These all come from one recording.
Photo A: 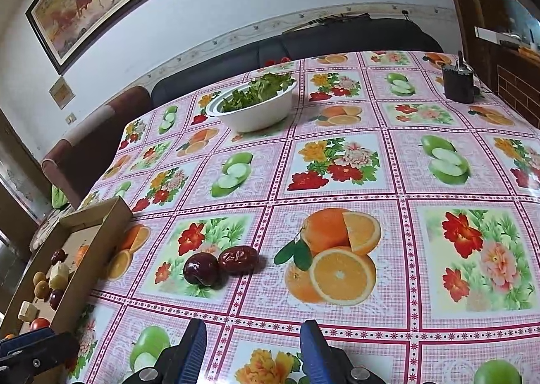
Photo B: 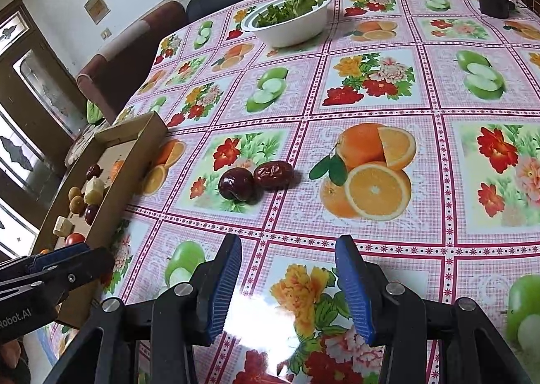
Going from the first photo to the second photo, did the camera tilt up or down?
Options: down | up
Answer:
down
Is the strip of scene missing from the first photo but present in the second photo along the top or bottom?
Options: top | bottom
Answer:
bottom
